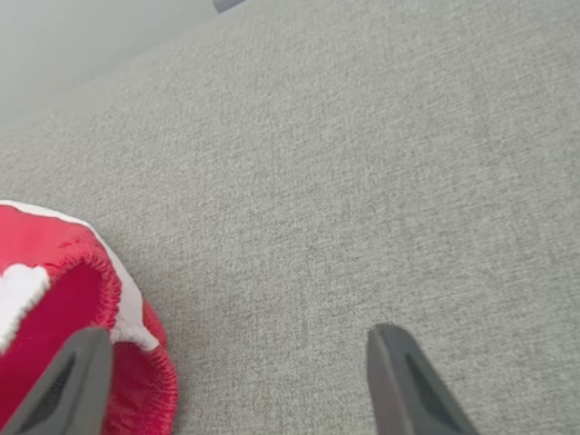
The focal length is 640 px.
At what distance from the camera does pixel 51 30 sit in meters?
0.669

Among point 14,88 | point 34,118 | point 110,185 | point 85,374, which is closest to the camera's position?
point 85,374

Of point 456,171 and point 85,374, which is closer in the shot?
point 85,374

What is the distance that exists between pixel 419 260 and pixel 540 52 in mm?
95

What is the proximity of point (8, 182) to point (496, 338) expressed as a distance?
30.9 centimetres

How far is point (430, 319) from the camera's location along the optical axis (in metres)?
0.194

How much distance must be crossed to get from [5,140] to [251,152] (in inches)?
9.62

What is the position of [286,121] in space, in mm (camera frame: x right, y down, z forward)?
(-2, -42, 281)

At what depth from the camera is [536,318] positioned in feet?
0.591

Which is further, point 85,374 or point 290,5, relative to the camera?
point 290,5

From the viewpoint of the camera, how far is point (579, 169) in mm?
203

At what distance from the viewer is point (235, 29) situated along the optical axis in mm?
361

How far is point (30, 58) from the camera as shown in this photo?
696 mm

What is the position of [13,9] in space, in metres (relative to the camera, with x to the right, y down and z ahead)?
(-0.289, -0.218, 0.646)

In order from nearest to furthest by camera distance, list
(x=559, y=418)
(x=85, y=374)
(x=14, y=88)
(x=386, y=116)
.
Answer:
(x=85, y=374) → (x=559, y=418) → (x=386, y=116) → (x=14, y=88)

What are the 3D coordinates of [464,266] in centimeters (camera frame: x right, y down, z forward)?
(5.2, 1.5, 19.9)

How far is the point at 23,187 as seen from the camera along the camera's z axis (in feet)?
1.189

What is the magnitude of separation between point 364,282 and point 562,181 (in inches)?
2.65

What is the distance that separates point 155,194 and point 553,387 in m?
0.187

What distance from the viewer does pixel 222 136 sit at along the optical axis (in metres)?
0.296

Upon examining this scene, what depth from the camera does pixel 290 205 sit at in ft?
0.814

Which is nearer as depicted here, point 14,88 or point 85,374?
point 85,374

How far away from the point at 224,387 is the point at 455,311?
78 mm
